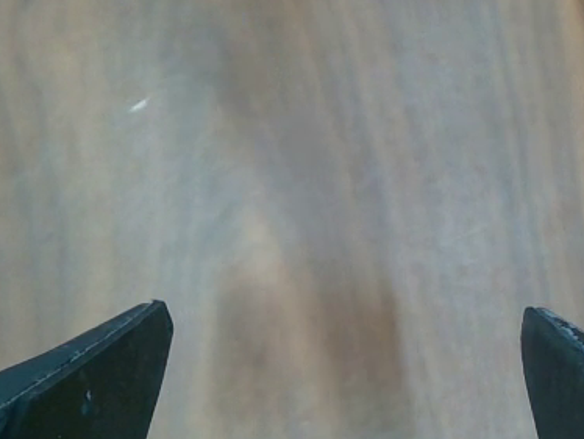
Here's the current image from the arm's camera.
Point [205, 53] sits 25.3 cm from the camera.
The distance of point [505, 135] from point [334, 153] is about 7.1 cm.
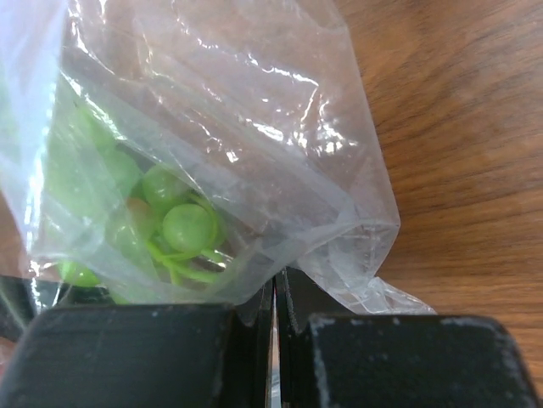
Point [293, 240] sits 13.7 cm from the camera.
The distance of point [278, 268] from point [423, 188] is about 5.4 cm.
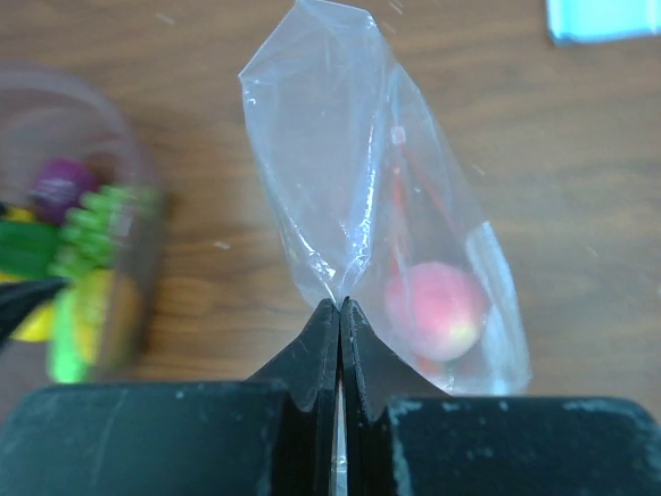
Point [258, 358] sits 47.6 cm from the camera.
The distance of point [258, 358] from point [186, 353] is about 9.1 cm.
